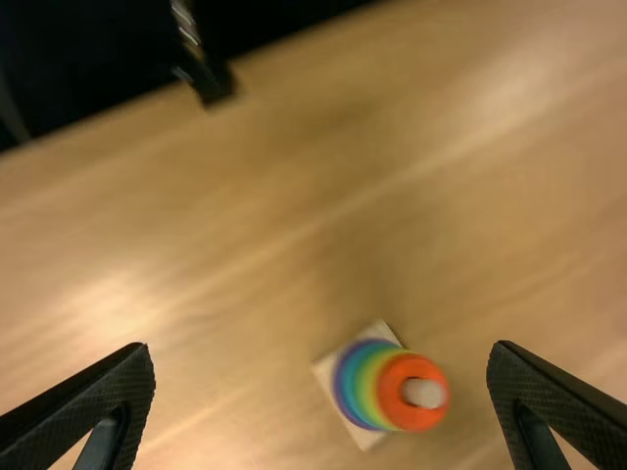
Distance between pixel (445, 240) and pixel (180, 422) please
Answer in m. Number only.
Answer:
0.324
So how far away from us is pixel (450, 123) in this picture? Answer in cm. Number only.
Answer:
47.3
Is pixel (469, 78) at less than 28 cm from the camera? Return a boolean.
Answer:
false
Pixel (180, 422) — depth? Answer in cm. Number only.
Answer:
35.1
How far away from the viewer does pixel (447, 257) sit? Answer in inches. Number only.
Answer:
16.4
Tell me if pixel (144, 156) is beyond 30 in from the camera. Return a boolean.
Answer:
false
